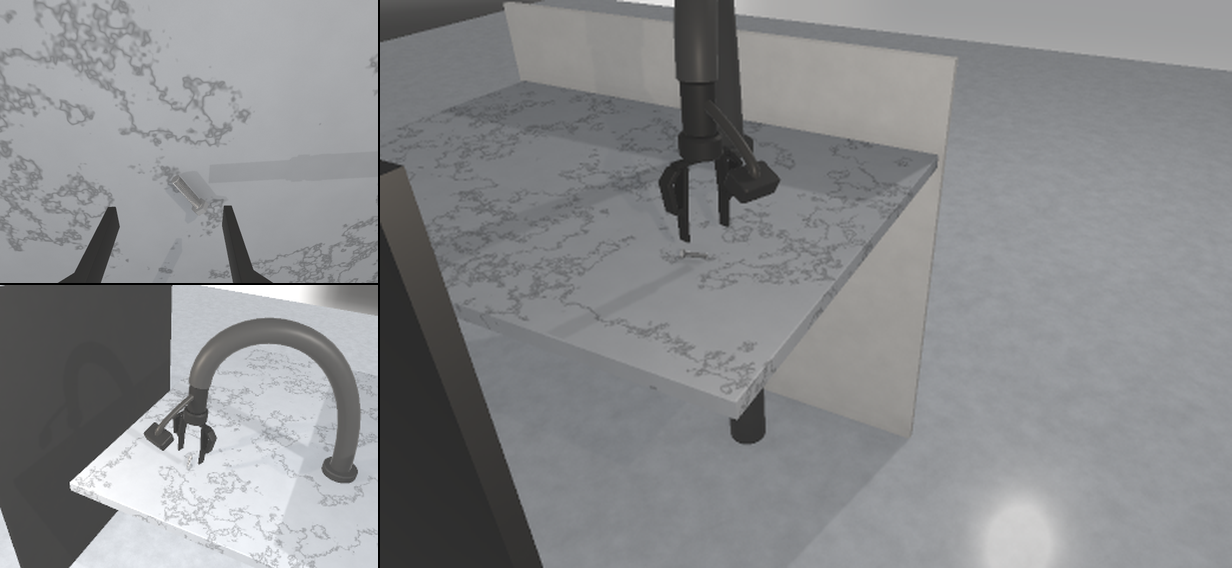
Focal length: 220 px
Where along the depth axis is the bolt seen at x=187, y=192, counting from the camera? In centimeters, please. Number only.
17.2
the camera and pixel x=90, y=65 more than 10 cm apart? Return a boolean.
True
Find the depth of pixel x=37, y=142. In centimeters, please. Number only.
15.4
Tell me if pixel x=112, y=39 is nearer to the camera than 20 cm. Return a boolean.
True
